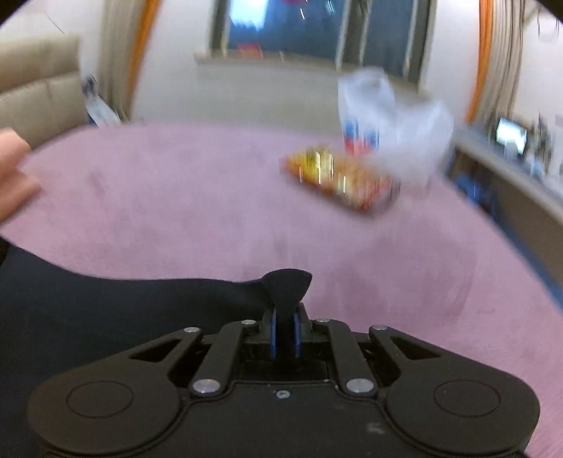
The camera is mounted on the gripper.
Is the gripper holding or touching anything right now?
A piece of dark fabric

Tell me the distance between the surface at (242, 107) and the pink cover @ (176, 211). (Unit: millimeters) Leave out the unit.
1372

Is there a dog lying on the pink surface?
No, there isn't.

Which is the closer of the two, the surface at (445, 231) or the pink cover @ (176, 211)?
pink cover @ (176, 211)

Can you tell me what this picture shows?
A black gripper with dark fabric at its jaws is in front of a pink-covered surface, with a white plastic bag and a shiny colorful packet on it and a window behind.

